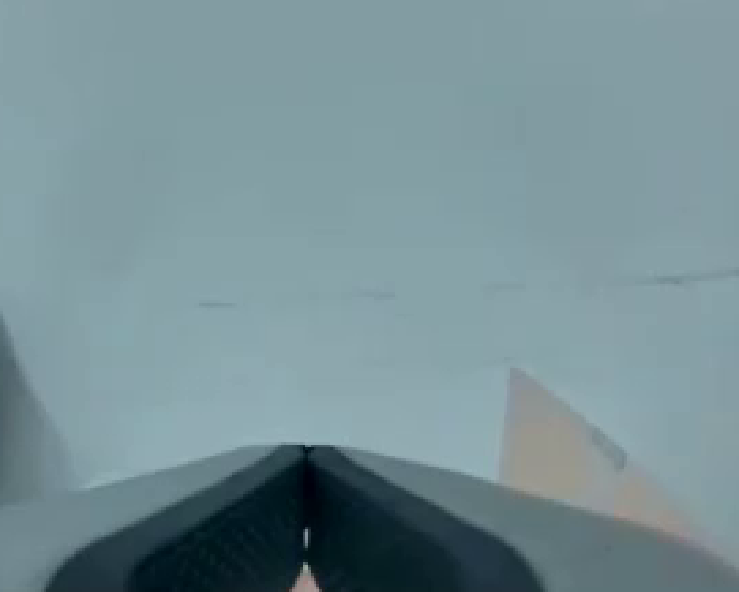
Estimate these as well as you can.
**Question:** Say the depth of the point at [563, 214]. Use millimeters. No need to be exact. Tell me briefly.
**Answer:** The point at [563, 214] lies at roughly 590 mm from the camera.

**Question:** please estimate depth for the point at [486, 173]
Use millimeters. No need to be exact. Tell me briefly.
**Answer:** The point at [486, 173] appears at a camera distance of 594 mm.

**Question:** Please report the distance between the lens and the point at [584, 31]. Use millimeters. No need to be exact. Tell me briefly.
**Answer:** From the viewpoint of this photo, the point at [584, 31] is 568 mm away.

